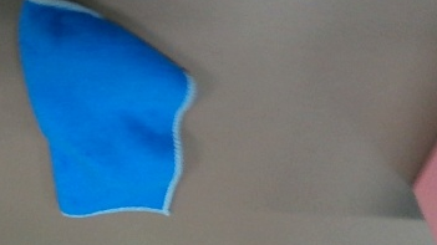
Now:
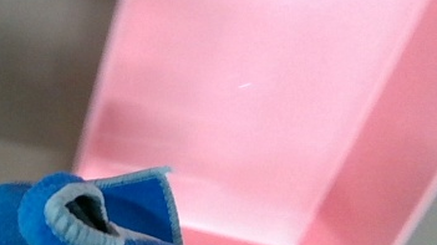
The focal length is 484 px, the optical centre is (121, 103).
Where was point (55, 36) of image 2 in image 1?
[427, 48]
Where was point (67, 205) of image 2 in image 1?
moved
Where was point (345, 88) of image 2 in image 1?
out of view
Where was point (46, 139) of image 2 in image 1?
[395, 147]
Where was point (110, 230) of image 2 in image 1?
moved
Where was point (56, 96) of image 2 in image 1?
[416, 106]
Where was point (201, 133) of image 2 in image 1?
out of view
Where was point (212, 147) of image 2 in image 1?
out of view
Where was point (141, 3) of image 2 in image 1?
out of view
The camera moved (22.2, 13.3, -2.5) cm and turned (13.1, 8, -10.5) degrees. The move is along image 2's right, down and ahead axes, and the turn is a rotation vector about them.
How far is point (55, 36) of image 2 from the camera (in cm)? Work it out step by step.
Same point in image 1: (427, 48)
Lens distortion: small
With the camera's turn undone = (427, 48) rotated by (-13.1, -8, 10.5) degrees = (337, 206)
Shift in x = 337 - 55 = 282 px
Pixels from centre = 337 - 121 = 216 px
Depth = (focal length × move right - pixels from centre × move ahead) / shift = (484 × 22.2 - 216 × (-2.5)) / 282 = (10744.8 - (-540)) / 282 = 11284.8 / 282 = 40.0 cm
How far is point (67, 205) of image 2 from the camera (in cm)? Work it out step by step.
Same point in image 1: it moved, so can't triangulate
Depth by eye ≈ 12.7 cm
